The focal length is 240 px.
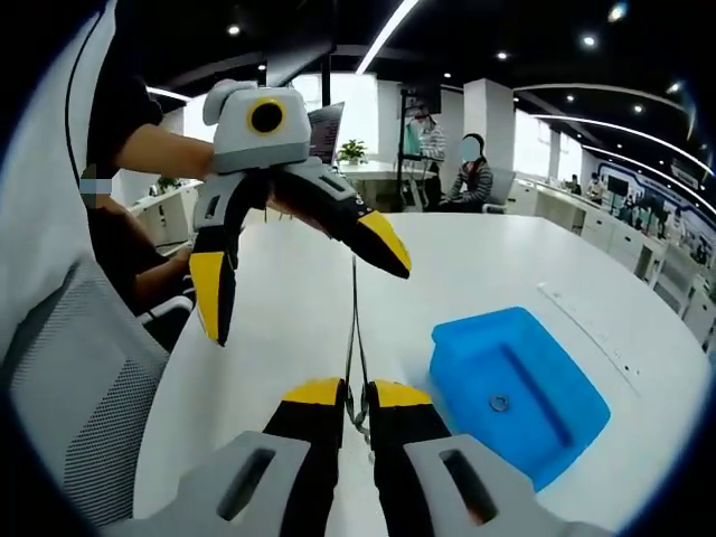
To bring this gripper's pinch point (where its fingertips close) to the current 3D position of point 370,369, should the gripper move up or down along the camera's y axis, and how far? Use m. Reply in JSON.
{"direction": "down", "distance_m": 0.033}

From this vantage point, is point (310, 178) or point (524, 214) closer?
point (310, 178)

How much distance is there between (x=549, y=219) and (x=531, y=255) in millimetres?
2860

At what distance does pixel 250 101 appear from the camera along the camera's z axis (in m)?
0.114

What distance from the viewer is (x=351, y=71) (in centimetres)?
312.7

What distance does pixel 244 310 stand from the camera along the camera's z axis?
293 mm

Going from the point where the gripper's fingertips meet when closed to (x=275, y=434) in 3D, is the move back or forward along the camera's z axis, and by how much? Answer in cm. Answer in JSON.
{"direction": "back", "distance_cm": 6.7}

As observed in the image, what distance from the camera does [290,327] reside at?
0.884 feet

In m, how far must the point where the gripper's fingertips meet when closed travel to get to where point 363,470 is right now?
0.084

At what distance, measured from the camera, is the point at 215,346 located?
0.233m

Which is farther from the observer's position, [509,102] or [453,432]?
[509,102]

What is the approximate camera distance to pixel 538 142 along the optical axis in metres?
3.645

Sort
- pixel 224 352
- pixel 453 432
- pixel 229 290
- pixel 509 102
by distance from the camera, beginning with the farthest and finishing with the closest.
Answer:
1. pixel 509 102
2. pixel 224 352
3. pixel 453 432
4. pixel 229 290

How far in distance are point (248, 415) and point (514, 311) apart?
0.280m

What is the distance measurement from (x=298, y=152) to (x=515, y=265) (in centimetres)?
45.0

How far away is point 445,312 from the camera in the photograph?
29.3cm

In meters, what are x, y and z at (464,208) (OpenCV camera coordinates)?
(0.950, -0.584, 1.922)

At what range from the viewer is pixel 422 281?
359mm

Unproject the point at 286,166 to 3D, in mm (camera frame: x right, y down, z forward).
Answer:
(-57, -85, 166)

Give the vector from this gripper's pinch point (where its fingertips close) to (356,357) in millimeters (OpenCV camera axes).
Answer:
(-7, 25, 107)

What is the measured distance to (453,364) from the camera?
164 millimetres

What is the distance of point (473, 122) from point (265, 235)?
436.3cm

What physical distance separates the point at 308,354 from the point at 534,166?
600.1cm

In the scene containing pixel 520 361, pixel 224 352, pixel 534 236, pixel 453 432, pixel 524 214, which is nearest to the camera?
pixel 453 432

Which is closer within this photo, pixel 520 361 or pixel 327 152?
pixel 520 361

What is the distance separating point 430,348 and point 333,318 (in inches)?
4.74

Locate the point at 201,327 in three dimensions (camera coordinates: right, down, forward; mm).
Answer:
(-208, 71, 257)
